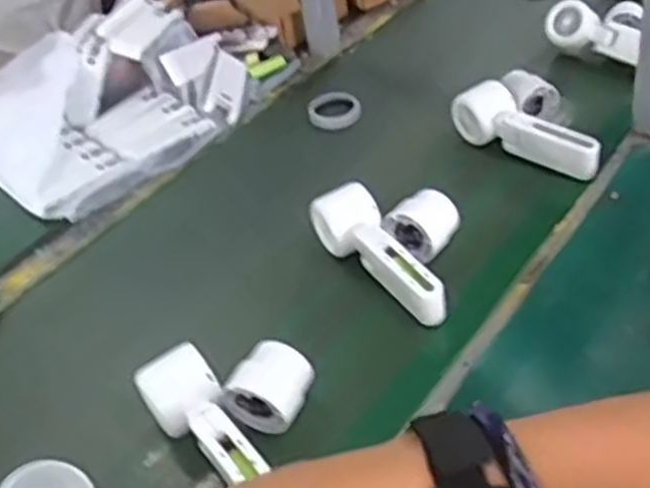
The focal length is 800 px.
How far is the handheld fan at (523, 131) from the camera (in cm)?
83.1
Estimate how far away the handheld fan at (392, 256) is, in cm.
70.9
